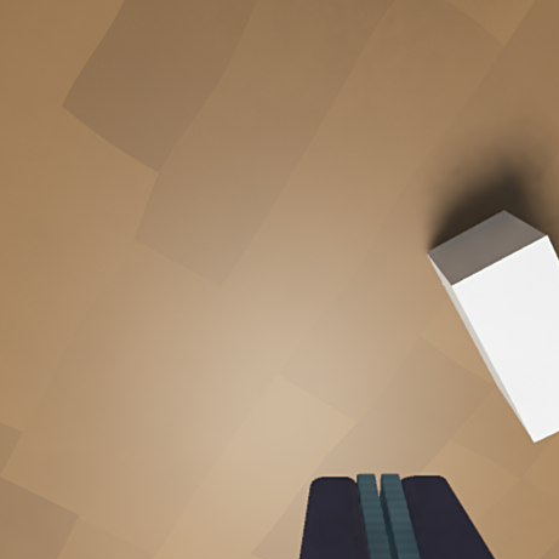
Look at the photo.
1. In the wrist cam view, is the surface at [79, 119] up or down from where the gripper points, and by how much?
You need 3.9 centimeters up.
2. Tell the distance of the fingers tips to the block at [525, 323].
13.0 centimeters from the fingertips.
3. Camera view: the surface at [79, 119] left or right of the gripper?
The surface at [79, 119]? left.
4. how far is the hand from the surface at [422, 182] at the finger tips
15.8 centimeters.
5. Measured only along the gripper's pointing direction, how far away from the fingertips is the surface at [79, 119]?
Approx. 15.5 centimeters.
